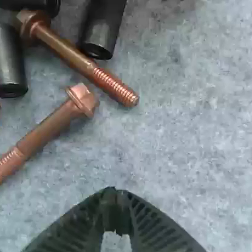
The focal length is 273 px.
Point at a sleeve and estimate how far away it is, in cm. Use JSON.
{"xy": [4, 59], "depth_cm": 13.4}
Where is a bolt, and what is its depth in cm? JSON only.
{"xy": [38, 138], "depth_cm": 13.1}
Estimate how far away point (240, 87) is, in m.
0.139
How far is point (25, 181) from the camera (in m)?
0.141
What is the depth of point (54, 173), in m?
0.140
